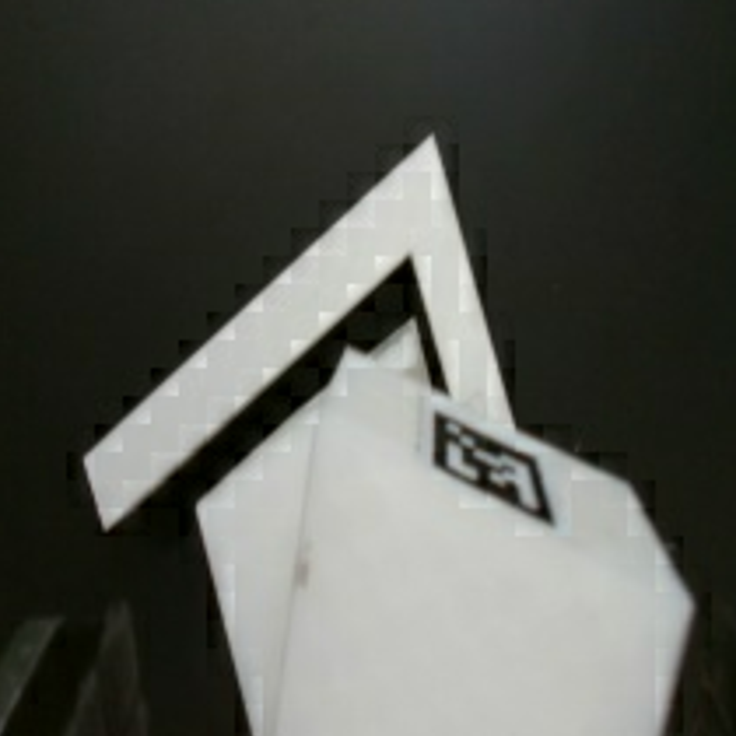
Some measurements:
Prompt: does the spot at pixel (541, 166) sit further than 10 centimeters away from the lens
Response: Yep

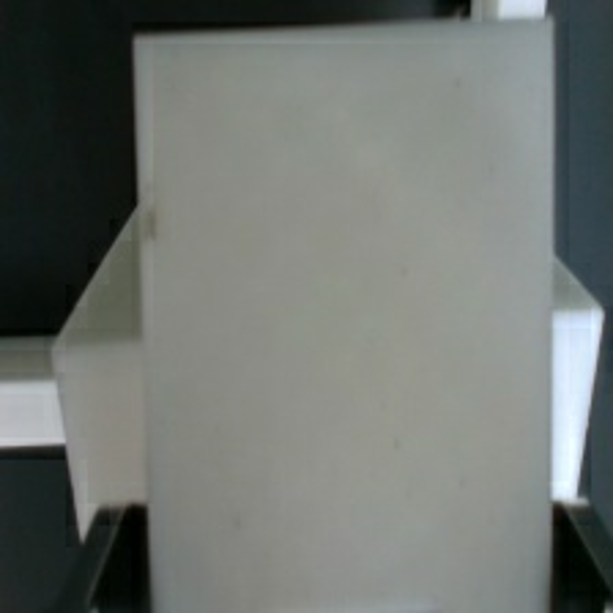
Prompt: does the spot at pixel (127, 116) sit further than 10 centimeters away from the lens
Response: Yep

